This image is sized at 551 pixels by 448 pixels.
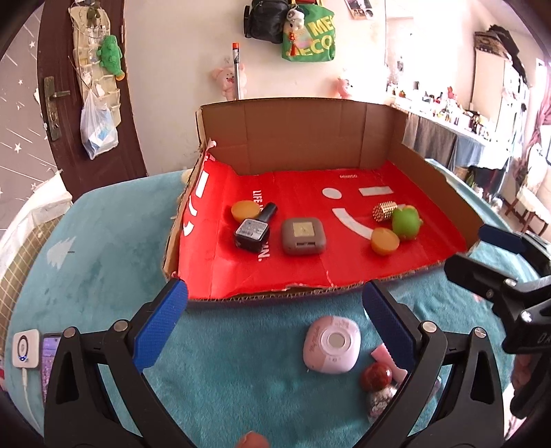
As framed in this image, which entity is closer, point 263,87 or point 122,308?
point 122,308

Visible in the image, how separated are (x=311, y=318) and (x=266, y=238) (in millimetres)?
104

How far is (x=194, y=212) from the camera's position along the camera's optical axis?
24.1cm

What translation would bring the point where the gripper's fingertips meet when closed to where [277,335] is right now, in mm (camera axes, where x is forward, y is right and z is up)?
(38, 4, -67)

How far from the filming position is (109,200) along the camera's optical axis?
34.4 cm

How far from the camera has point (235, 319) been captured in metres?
0.18

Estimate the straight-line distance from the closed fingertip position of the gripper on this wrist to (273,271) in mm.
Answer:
91

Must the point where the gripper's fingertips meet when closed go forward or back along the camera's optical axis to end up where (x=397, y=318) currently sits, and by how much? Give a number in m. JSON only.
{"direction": "back", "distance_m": 0.059}

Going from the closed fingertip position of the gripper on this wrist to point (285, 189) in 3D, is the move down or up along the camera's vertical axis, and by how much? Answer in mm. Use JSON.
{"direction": "up", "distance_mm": 85}

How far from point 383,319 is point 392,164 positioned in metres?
0.38

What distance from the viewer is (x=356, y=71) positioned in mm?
1119

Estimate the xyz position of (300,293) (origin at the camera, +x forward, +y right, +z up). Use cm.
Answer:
(15.7, 2.1, -5.6)

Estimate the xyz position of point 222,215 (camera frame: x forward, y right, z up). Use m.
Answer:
(0.267, -0.065, 0.006)

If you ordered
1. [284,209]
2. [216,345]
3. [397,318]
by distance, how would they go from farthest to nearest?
[284,209] > [216,345] > [397,318]

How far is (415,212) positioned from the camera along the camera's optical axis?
0.779ft

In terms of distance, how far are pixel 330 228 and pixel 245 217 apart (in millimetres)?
109

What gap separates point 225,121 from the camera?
312mm

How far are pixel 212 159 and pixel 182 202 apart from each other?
0.528ft

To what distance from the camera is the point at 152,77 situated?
93.3cm

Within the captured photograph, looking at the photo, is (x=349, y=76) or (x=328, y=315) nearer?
(x=328, y=315)

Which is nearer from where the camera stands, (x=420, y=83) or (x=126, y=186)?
(x=126, y=186)

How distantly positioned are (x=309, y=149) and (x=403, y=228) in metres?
0.21

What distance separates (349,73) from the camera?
1126 mm

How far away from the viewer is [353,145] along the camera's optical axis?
361mm

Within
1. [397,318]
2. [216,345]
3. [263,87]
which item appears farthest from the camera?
[263,87]

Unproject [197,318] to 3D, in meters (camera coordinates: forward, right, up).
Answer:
(0.179, -0.072, -0.094)

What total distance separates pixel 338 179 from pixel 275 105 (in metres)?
0.17
